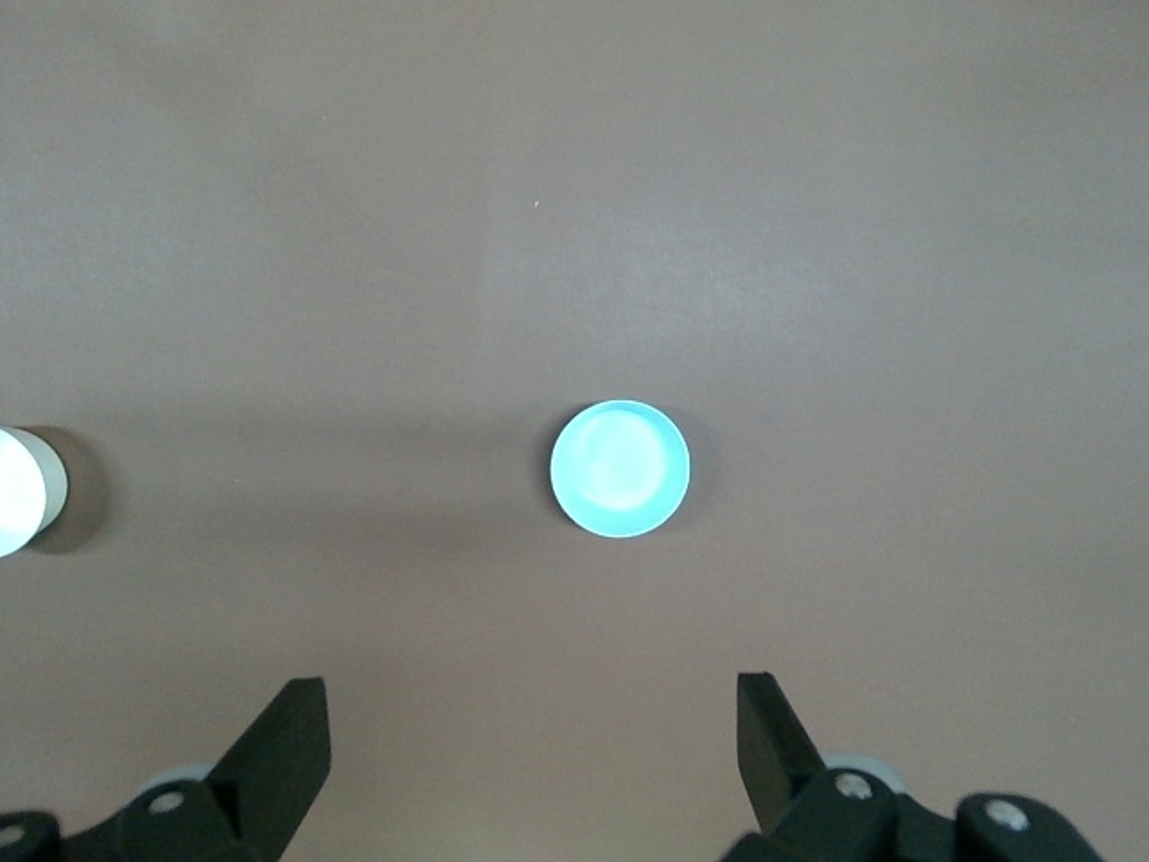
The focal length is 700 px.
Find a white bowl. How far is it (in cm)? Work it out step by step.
Position in the image: (20, 487)
Edges: (35, 435), (35, 537)
Size in pixels = 537 - 435 = 102 px
Actual size ≈ 8.7 cm
Depth = focal length · actual size / size in pixels = 700 · 8.7 / 102 = 59.7 cm
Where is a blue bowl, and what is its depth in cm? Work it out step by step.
Position in the image: (620, 469)
Edges: (550, 469), (690, 469)
Size in pixels = 690 - 550 = 140 px
Actual size ≈ 12.4 cm
Depth = focal length · actual size / size in pixels = 700 · 12.4 / 140 = 62.0 cm
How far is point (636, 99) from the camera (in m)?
0.601
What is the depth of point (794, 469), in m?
0.644
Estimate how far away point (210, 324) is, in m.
0.624
